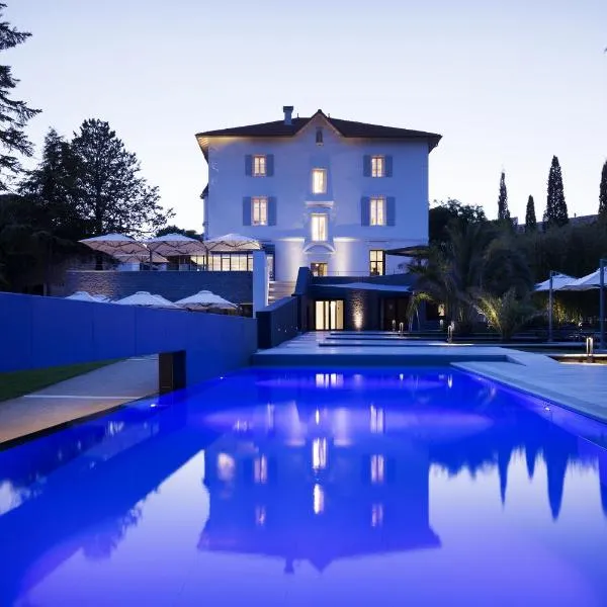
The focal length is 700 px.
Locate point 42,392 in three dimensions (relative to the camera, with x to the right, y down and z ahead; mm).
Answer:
(-4294, 1459, 11609)

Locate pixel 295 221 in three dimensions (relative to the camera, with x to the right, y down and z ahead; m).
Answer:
(-0.40, -4.30, 36.72)

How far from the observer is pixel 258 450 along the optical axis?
23.0ft

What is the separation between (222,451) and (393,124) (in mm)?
51946

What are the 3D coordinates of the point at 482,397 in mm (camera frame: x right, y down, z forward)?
(2878, 1508, 11352)

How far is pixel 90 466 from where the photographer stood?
6266 mm

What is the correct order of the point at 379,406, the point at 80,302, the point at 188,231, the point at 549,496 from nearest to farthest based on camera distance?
the point at 549,496 < the point at 80,302 < the point at 379,406 < the point at 188,231

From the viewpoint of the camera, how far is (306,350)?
18.5 metres

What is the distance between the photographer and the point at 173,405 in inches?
412

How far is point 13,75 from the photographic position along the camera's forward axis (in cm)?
3609

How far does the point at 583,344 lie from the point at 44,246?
27.9m

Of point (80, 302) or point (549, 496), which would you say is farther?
point (80, 302)

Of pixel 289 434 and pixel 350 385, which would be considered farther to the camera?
pixel 350 385

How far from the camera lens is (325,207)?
36.9 meters

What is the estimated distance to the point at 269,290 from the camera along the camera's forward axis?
31.8 meters

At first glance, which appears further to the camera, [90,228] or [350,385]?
[90,228]

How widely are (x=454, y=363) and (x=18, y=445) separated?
36.9 ft

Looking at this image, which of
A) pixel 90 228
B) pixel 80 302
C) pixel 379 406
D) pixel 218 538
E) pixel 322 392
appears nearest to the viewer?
pixel 218 538

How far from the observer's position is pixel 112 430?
8.27 meters

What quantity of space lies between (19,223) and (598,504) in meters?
36.7

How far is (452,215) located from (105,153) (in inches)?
1007

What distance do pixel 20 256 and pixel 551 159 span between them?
145 feet

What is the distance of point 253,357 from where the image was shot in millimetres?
17781
